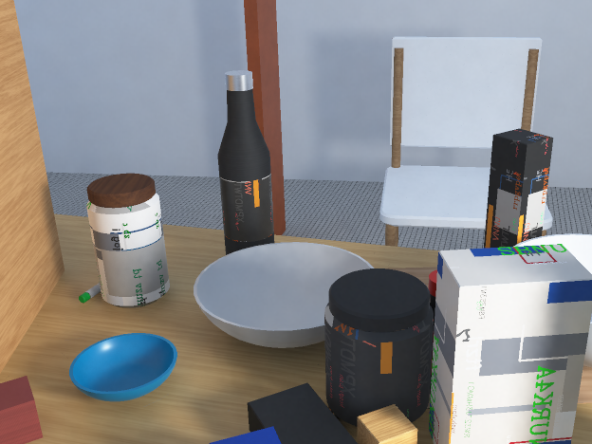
<question>Give the depth of the bowl at 123,366 relative to the camera. Measure in m. No need to be exact. Answer in JSON.</question>
<answer>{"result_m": 0.63}</answer>
<question>Give the depth of the jar at 378,343 relative to the camera. Measure in m. No need to be exact. Answer in JSON.</question>
<answer>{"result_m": 0.50}</answer>
<question>Give the depth of the box at 517,187 relative to the camera. Measure in m. No need to be exact. Answer in JSON.</question>
<answer>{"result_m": 0.68}</answer>
